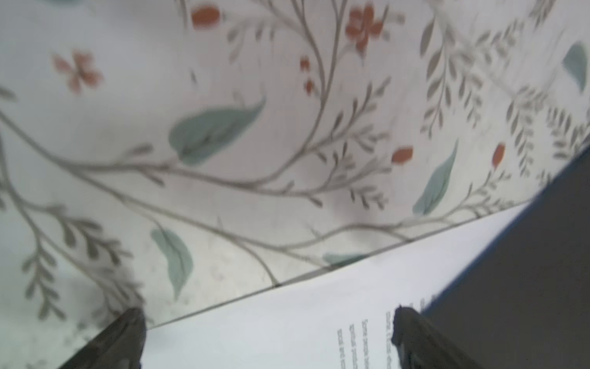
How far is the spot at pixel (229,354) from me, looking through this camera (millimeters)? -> 110 millimeters
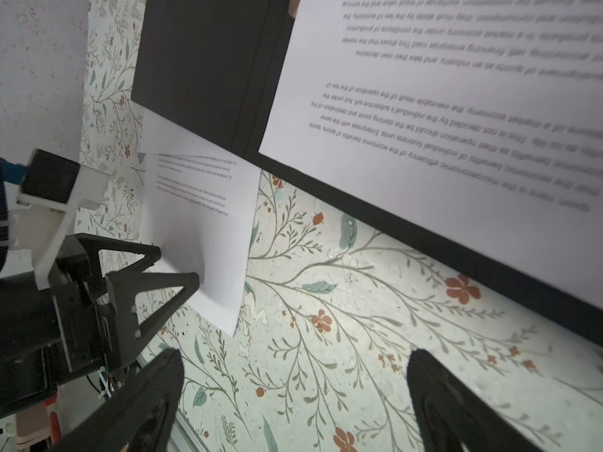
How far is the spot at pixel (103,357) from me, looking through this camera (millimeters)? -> 191 millimeters
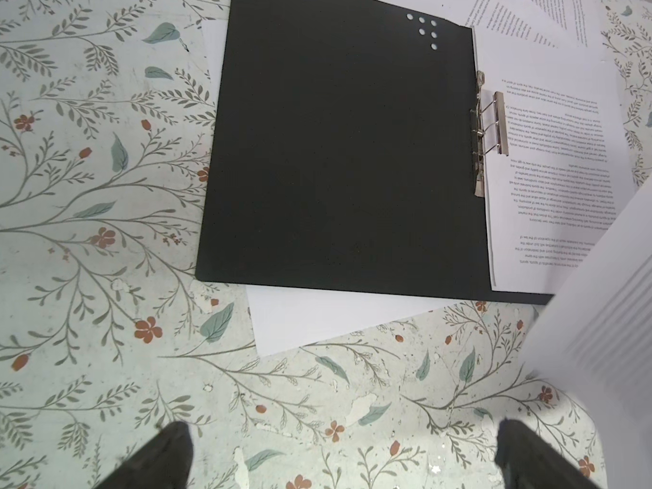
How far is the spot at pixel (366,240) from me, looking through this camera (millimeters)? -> 297 millimeters
